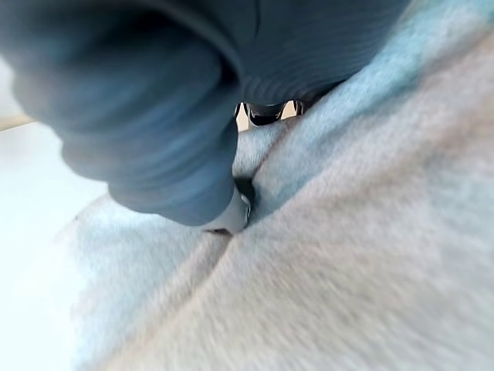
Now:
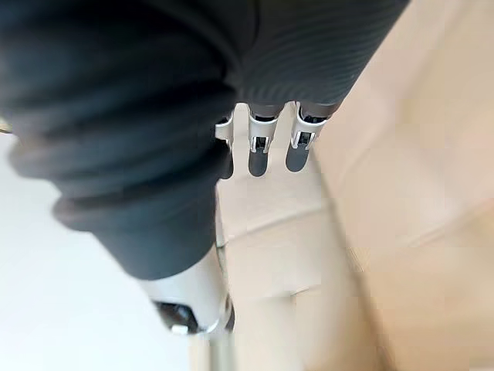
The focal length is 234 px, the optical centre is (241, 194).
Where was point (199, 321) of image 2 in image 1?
moved
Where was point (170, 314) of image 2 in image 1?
moved
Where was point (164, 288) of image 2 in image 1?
moved
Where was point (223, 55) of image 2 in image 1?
on the gripper
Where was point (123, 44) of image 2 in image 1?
on the gripper
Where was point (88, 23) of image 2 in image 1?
on the gripper
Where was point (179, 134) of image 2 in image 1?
on the gripper
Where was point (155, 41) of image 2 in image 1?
on the gripper
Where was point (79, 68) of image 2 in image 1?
on the gripper
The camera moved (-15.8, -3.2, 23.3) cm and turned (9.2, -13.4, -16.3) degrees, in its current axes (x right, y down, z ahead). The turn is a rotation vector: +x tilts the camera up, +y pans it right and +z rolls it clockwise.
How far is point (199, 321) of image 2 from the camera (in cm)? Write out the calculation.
Match in image 1: it moved, so can't triangulate
Estimated depth ~ 9.0 cm
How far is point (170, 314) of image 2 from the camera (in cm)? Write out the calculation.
Match in image 1: it moved, so can't triangulate
Estimated depth ~ 8.6 cm
